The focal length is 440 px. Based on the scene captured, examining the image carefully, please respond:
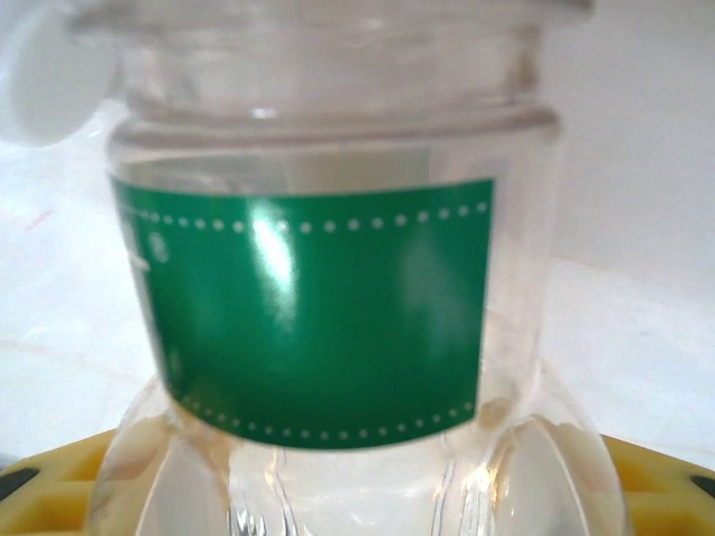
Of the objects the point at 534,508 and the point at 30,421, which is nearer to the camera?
the point at 534,508

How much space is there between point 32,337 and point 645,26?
20.5cm

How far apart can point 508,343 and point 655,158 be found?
68mm

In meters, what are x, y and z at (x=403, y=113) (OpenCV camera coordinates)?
(0.014, -0.045, 0.127)

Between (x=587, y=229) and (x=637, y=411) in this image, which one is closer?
(x=587, y=229)

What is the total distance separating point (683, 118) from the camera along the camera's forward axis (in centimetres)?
11.5

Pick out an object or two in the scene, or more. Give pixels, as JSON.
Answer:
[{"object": "clear green-labelled bottle", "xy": [324, 313]}]

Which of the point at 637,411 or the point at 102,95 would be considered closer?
the point at 102,95

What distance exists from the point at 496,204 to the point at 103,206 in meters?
0.118

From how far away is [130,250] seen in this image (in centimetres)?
13.3

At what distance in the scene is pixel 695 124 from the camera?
0.116 meters

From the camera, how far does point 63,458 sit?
0.213 ft

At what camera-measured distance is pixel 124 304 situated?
0.142 metres

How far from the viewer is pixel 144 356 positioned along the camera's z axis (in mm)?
149

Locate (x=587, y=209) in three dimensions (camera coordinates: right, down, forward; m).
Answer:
(0.066, -0.017, 0.125)

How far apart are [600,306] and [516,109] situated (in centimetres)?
6.5

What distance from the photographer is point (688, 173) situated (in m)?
0.120

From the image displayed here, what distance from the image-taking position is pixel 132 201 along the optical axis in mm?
124
